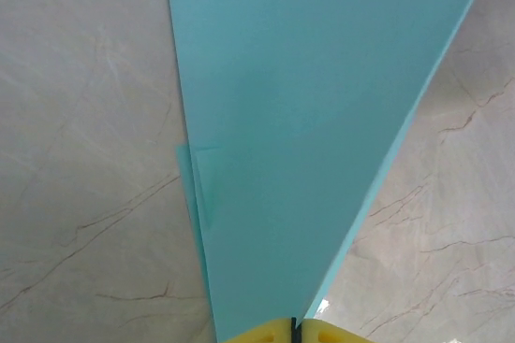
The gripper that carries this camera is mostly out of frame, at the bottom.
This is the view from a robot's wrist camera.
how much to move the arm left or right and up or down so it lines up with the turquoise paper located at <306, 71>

0.4 centimetres right and 5.7 centimetres up.

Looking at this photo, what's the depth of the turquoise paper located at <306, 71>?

12.3 centimetres or so.

